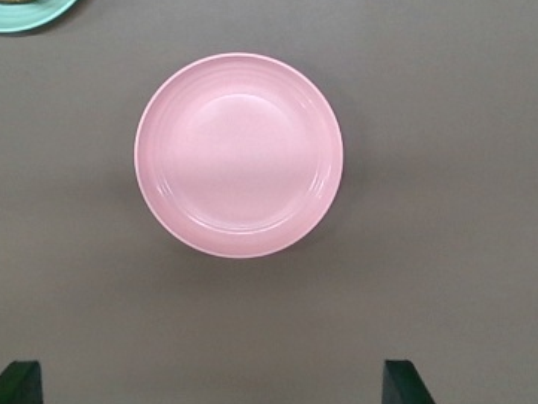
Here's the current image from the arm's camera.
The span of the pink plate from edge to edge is 8 in.
